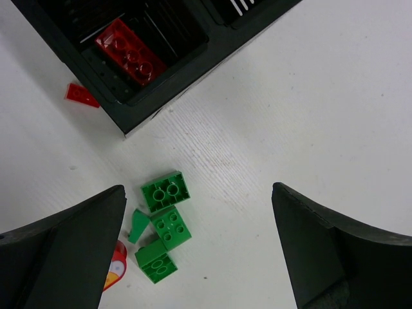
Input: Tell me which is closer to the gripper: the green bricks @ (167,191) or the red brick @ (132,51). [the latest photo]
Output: Looks like the green bricks.
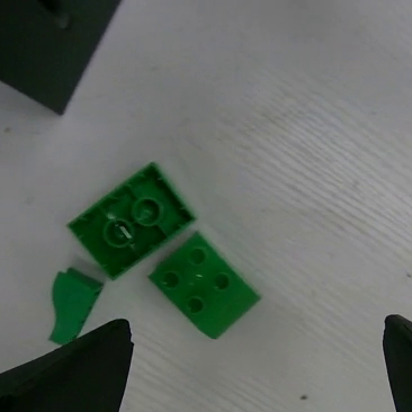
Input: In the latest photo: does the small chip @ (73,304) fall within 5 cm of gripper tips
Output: No
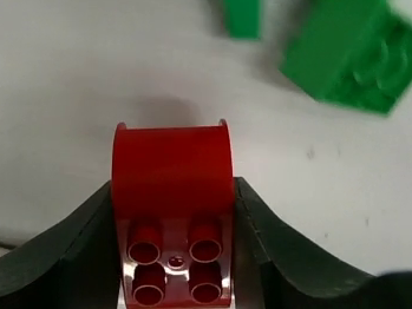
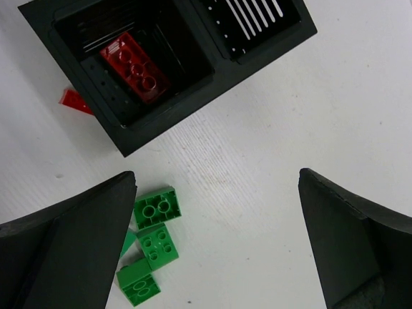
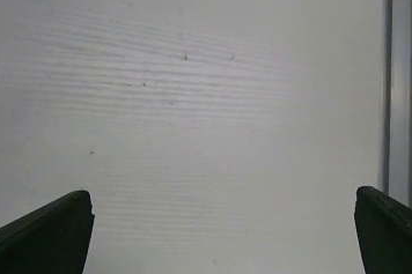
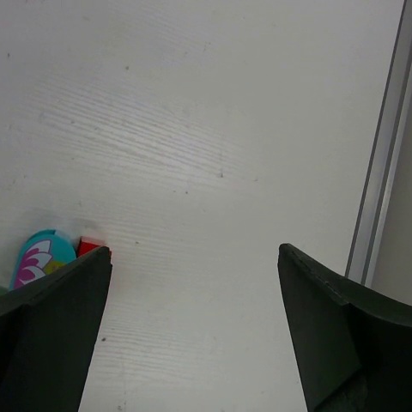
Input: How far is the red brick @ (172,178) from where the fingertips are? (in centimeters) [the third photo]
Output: 2.9 cm.
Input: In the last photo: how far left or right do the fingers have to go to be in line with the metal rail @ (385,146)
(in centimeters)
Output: For the metal rail @ (385,146): 22.6 cm right.
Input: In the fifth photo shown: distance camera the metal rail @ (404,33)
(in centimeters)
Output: Roughly 42.9 cm from the viewpoint.
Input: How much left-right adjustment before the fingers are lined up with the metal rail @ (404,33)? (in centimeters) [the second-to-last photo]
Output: 16.3 cm right, more or less.
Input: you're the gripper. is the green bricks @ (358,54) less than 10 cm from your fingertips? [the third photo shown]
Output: Yes
